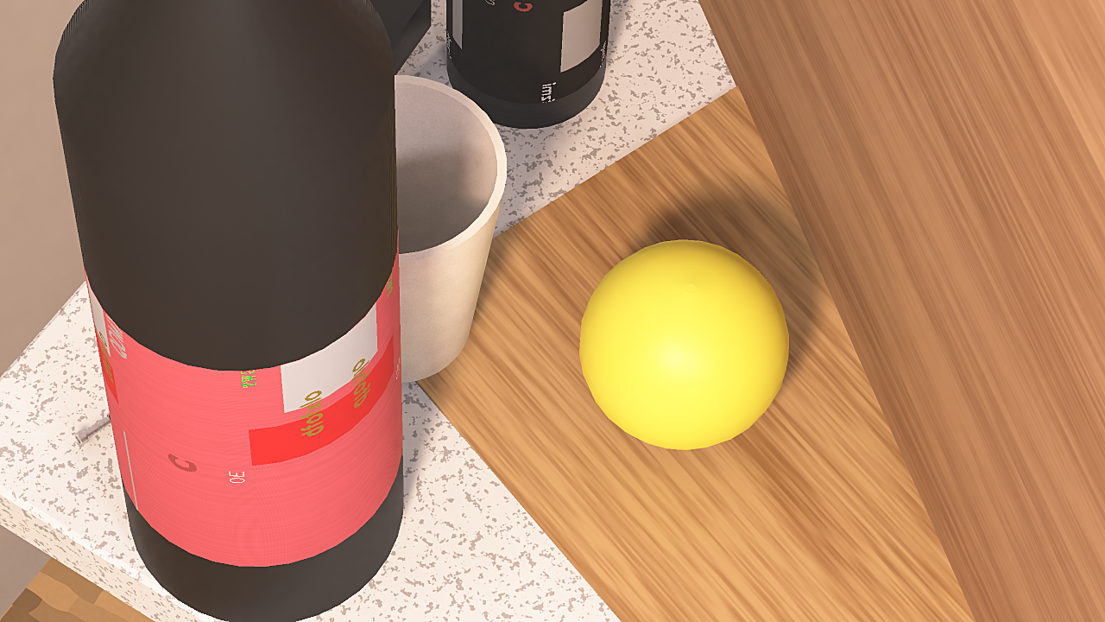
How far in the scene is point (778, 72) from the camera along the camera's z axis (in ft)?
3.499

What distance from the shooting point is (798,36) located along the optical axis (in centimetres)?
103.3

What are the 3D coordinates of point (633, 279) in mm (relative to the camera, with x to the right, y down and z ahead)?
(25, -10, 1003)

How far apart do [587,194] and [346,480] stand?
0.185 m

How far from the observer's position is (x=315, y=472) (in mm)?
933

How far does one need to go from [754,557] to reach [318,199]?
0.261 m

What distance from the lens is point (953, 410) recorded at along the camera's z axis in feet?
3.207

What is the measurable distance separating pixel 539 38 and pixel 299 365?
0.223 m

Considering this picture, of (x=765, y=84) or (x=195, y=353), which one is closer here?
(x=195, y=353)

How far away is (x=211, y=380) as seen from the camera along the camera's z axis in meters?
0.879

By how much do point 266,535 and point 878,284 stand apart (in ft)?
0.696

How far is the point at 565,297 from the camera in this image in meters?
1.071

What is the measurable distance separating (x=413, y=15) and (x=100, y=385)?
0.171 m

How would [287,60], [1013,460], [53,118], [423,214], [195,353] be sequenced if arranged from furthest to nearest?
1. [53,118]
2. [423,214]
3. [1013,460]
4. [195,353]
5. [287,60]

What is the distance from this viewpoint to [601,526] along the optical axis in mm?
1026

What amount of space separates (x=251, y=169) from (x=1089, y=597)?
272 mm

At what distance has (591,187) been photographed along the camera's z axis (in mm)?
1095

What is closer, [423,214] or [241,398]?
[241,398]

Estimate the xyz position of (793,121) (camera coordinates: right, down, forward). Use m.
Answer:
(0.080, -0.063, 1.064)

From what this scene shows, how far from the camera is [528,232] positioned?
3.557ft

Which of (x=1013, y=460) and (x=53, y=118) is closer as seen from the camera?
(x=1013, y=460)

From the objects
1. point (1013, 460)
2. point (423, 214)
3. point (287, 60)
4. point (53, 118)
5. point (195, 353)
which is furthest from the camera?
point (53, 118)

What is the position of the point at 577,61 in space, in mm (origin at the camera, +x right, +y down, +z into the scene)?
(9, -84, 1085)
